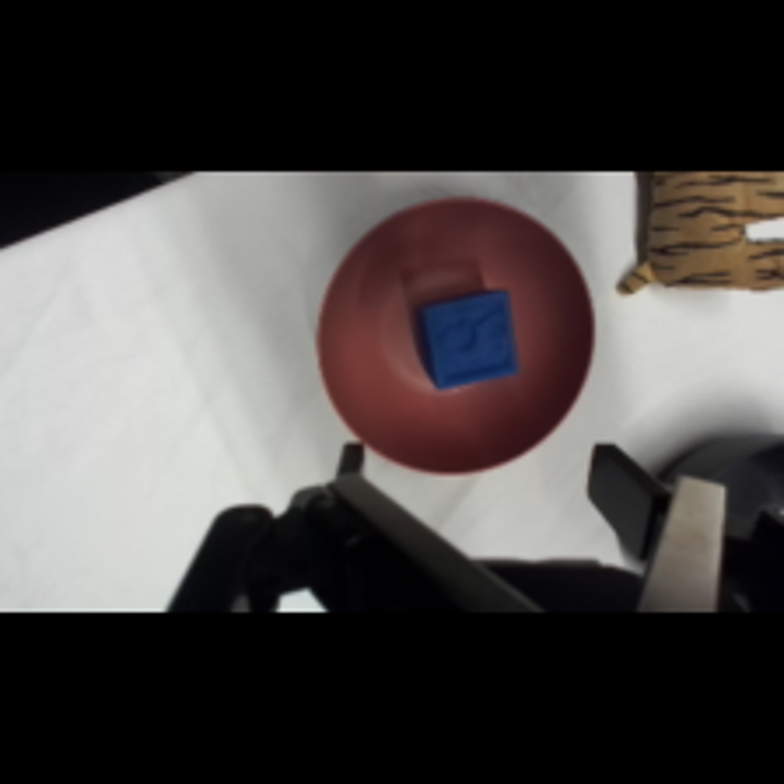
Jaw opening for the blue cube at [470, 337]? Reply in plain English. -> I'd say 5.9 cm.
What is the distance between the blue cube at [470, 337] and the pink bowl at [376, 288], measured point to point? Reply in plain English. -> Straight line: 8.0 cm.
